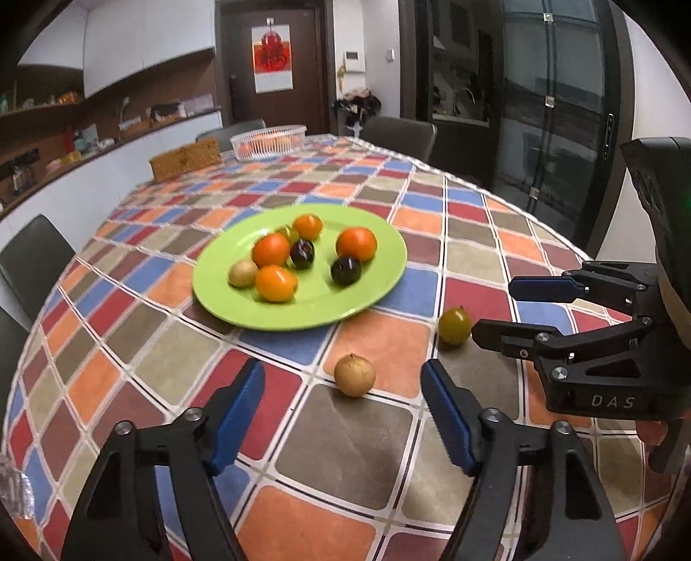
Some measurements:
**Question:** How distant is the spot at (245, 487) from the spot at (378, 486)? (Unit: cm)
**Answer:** 8cm

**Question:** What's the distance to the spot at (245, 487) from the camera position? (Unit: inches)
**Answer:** 5in

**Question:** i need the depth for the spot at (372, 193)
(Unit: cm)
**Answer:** 43cm

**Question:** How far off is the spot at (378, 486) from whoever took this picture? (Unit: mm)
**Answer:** 118mm

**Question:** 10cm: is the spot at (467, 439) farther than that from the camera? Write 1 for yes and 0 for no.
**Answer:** 0

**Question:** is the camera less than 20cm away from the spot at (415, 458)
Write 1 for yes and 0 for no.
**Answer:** 1

